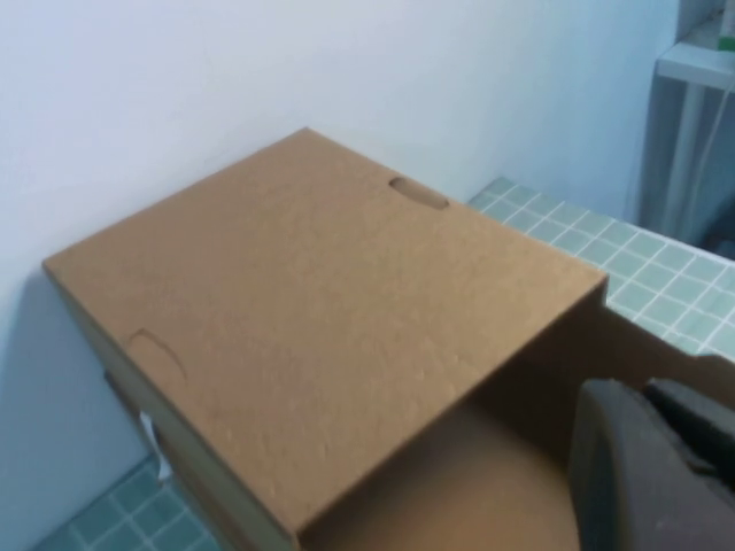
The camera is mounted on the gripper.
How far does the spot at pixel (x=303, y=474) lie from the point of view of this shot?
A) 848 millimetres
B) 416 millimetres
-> B) 416 millimetres
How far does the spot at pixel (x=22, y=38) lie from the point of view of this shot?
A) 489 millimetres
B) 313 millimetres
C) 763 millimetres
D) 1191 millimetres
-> A) 489 millimetres
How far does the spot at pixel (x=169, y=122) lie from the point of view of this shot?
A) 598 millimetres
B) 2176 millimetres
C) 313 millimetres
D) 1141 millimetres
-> A) 598 millimetres
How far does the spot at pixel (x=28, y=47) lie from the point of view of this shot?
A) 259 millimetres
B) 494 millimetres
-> B) 494 millimetres
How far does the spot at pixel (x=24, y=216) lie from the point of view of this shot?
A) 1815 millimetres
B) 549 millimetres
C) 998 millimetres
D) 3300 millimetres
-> B) 549 millimetres
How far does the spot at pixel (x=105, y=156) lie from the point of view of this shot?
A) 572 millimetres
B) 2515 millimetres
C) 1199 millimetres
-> A) 572 millimetres
